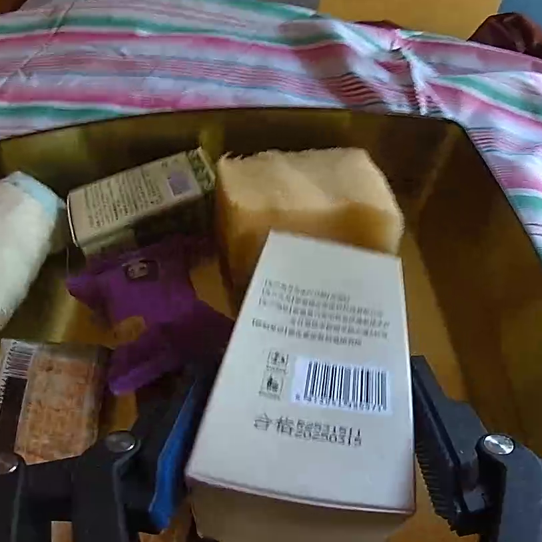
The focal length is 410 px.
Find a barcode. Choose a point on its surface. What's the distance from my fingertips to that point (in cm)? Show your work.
Where the fingertips would meet: at (305, 361), depth ≈ 13.1 cm
Barcode: at (326, 385), depth ≈ 9.3 cm
Ahead = object depth - fingertip depth = 9.3 - 13.1 = -3.8 cm
Right of the fingertips ≈ 0.5 cm
Down from the fingertips ≈ -0.4 cm
Total distance = √(ahead² + right² + down²) = √((-3.8)² + 0.5² + (-0.4)²) = 3.9 cm
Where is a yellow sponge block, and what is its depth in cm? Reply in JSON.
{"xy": [337, 196], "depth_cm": 16.0}
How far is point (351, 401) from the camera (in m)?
0.09
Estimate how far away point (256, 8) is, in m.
0.34
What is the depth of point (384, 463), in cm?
7.9
